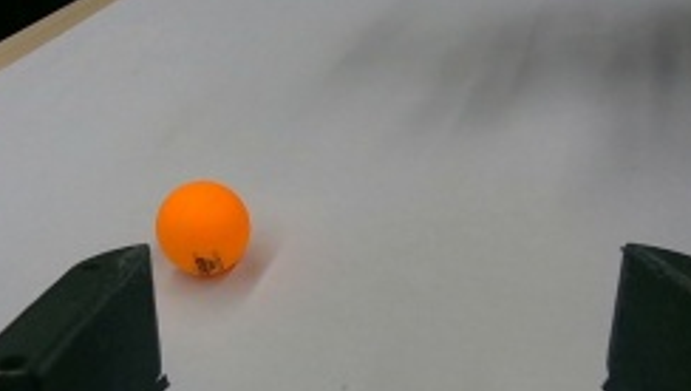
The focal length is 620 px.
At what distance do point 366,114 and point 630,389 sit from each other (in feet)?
0.992

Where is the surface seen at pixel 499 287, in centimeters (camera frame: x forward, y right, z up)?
(25.6, 6.4, -3.9)

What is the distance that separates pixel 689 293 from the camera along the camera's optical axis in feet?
0.270

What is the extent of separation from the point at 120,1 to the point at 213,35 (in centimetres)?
14.9

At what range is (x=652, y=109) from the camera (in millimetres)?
367

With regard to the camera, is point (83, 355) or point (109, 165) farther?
point (109, 165)

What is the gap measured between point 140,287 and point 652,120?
0.343m

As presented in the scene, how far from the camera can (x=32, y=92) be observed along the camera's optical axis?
439 mm

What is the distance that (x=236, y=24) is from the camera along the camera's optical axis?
52.6cm

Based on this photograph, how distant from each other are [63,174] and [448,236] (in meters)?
0.221

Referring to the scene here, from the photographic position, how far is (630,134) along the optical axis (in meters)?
0.346

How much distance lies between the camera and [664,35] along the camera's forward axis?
0.451m

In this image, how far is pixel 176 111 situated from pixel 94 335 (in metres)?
0.347

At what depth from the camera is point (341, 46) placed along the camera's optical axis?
0.472m

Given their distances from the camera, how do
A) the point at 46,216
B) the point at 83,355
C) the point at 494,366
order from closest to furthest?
1. the point at 83,355
2. the point at 494,366
3. the point at 46,216

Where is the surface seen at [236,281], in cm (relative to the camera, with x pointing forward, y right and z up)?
(26.7, -4.8, -3.8)

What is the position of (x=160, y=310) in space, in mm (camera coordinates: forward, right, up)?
(256, -79, -49)

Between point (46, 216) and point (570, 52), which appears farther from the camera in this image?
point (570, 52)

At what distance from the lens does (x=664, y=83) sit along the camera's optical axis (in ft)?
1.280

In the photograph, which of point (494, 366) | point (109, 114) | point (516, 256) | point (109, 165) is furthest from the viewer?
point (109, 114)

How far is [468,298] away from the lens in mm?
251

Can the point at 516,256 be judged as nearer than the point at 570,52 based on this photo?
Yes

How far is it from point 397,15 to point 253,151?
0.745 feet
